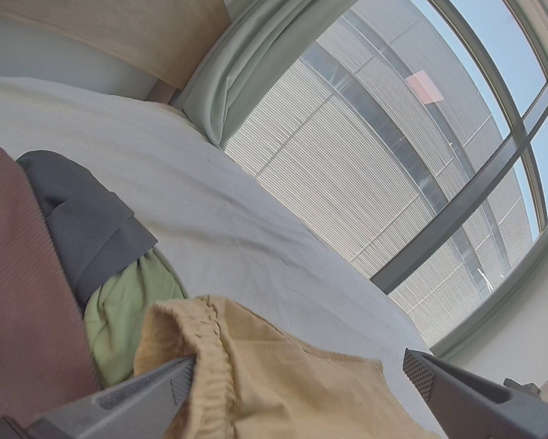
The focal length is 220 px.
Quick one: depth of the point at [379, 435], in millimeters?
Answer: The point at [379, 435] sits about 181 millimeters away.
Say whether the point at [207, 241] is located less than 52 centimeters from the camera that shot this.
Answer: yes
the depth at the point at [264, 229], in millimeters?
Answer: Looks like 550 millimeters.
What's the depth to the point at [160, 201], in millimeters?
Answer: Roughly 304 millimeters.
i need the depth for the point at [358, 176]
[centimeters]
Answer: I'd say 112.7 centimeters.
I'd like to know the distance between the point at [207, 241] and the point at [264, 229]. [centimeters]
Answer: Around 24.2 centimeters, point to point.
